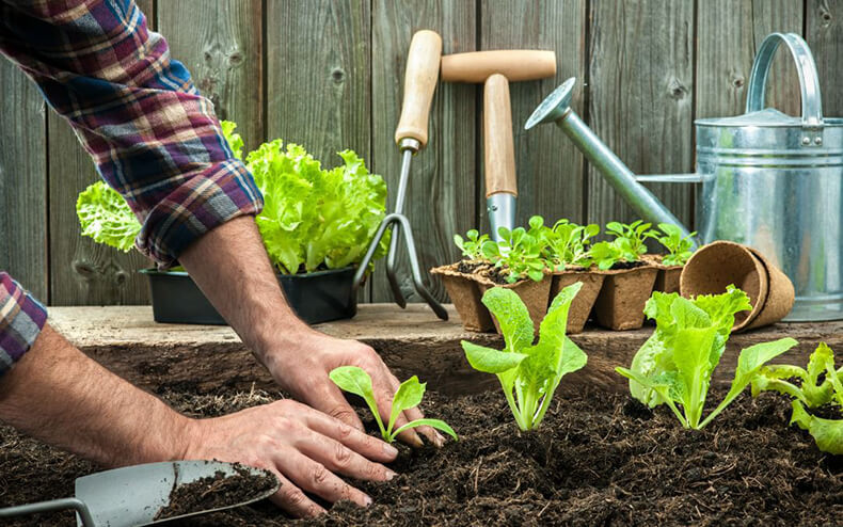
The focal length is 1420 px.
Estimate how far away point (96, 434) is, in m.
1.05
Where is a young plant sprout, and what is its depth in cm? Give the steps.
Location: (693, 354)
Edges: (635, 397), (750, 307)
Size in the image = sqrt((750 - 635)**2 + (397 - 307)**2) = 146 px
True size ~ 11.8 cm
Distance from the camera = focal length * true size / size in the image = 1420 * 11.8 / 146 = 114.8 cm
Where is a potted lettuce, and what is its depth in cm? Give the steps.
Location: (287, 226)
Edges: (84, 235), (383, 216)
Size in the image = sqrt((383 - 84)**2 + (235 - 216)**2) = 300 px
True size ~ 32.3 cm
Distance from the camera = focal length * true size / size in the image = 1420 * 32.3 / 300 = 152.9 cm
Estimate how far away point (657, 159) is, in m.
1.74
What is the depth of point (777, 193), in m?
1.51
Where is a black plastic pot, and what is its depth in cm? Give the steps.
Location: (297, 290)
Edges: (154, 299), (356, 299)
Size in the image = 356 - 154 = 202 px
True size ~ 21.7 cm
Distance from the camera = focal length * true size / size in the image = 1420 * 21.7 / 202 = 152.5 cm
